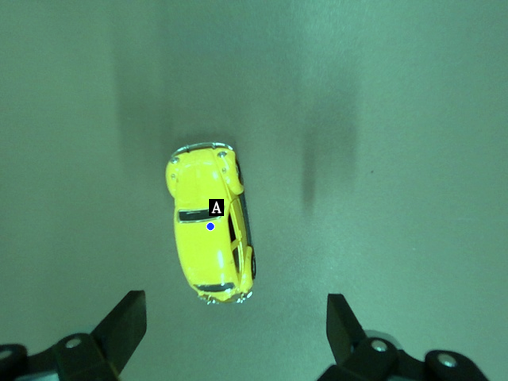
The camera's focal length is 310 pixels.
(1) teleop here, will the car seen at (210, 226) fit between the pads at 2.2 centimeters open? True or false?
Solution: false
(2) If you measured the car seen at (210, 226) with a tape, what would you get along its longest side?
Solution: approximately 11.0 centimeters
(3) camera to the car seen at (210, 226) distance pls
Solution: approximately 18.6 centimeters
